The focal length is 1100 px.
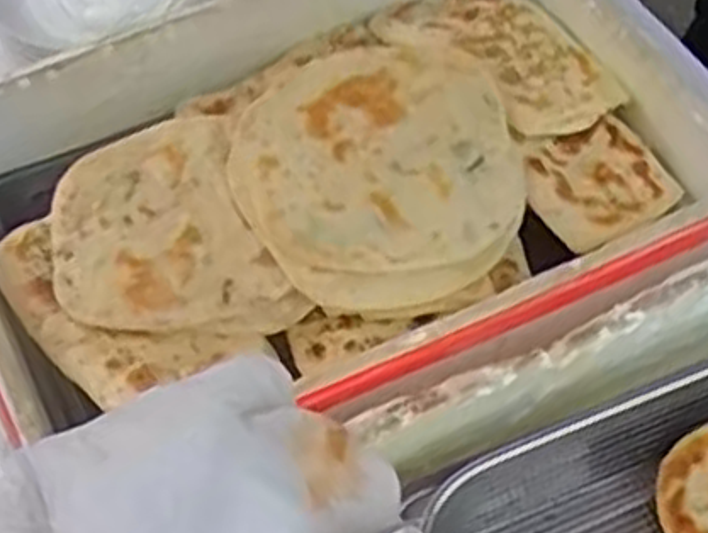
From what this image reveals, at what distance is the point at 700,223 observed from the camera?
0.832 meters

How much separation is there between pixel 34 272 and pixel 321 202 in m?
0.230

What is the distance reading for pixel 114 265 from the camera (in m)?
0.832

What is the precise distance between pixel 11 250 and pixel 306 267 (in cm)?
24.1

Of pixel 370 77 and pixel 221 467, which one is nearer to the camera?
pixel 221 467

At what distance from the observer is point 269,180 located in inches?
34.01

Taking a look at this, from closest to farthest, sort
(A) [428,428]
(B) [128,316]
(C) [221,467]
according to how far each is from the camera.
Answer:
(C) [221,467], (A) [428,428], (B) [128,316]

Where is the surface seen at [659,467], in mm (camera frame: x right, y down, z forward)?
(214, 141, 768)

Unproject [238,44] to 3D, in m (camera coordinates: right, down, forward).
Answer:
(-0.103, -0.195, 1.000)

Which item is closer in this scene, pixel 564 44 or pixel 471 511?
pixel 471 511

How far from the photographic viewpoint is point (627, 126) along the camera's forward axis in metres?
0.948

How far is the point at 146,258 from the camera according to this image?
2.740 feet

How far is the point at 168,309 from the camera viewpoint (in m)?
0.806

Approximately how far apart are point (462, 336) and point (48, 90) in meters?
0.427

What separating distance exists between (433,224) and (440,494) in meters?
0.224

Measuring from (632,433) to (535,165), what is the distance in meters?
0.247

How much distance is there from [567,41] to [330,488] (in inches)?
20.91

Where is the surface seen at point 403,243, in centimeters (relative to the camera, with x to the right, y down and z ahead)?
(3.6, -1.6, 83.1)

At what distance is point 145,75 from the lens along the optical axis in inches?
38.51

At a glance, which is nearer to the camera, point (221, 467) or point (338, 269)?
point (221, 467)

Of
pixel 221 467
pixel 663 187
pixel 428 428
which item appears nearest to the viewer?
pixel 221 467

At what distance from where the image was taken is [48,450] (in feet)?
1.952

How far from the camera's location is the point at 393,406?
0.719m
